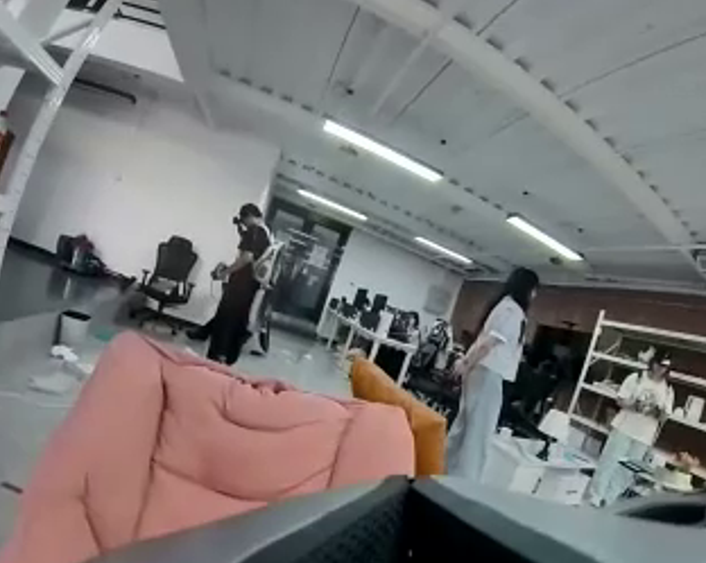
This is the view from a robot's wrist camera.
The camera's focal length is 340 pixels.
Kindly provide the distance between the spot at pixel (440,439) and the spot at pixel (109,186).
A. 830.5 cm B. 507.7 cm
B. 507.7 cm
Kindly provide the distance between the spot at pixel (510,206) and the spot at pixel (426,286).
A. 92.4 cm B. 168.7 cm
B. 168.7 cm
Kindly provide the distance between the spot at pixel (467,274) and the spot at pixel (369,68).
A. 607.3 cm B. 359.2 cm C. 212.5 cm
B. 359.2 cm
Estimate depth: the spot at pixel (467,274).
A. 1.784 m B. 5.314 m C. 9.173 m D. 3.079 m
B. 5.314 m
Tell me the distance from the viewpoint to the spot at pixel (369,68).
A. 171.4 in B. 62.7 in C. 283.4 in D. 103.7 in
D. 103.7 in
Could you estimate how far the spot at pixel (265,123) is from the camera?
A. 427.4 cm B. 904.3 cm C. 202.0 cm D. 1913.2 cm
A. 427.4 cm
